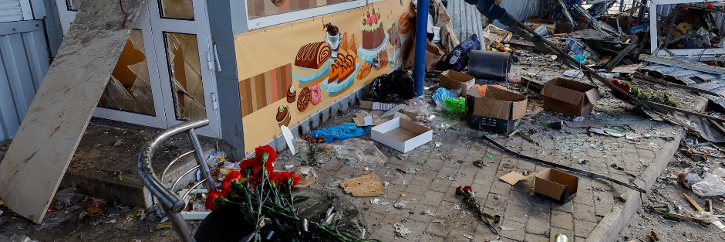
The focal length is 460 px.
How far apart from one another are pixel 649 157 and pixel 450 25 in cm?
524

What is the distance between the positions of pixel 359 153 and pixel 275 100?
0.95m

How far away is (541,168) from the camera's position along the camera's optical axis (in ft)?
14.0

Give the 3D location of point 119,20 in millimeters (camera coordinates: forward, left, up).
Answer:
(3726, 1893, 788)

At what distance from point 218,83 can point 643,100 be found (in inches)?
203

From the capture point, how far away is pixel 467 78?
22.0 feet

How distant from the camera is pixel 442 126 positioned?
5405 millimetres

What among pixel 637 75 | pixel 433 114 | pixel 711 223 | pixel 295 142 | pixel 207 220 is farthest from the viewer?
pixel 637 75

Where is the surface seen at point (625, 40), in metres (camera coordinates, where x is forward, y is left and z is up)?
(9.29, -5.48, 1.67)

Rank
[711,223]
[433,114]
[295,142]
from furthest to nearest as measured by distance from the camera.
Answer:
[433,114], [295,142], [711,223]

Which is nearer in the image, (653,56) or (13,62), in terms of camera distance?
(13,62)

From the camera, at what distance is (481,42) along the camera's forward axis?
28.7 feet

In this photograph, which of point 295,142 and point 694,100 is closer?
point 295,142

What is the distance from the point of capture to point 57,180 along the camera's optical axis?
10.8 feet

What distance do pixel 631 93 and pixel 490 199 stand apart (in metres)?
3.58

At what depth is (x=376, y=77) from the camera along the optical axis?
21.8 ft

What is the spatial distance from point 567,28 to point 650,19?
498 centimetres

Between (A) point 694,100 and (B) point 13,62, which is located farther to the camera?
(A) point 694,100

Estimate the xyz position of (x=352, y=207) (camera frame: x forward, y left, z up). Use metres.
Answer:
(2.35, 0.04, -0.44)

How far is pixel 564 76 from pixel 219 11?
6190 millimetres

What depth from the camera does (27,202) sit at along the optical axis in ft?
11.1

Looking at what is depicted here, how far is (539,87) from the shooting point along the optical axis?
682cm

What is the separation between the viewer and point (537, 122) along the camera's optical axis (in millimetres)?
5512
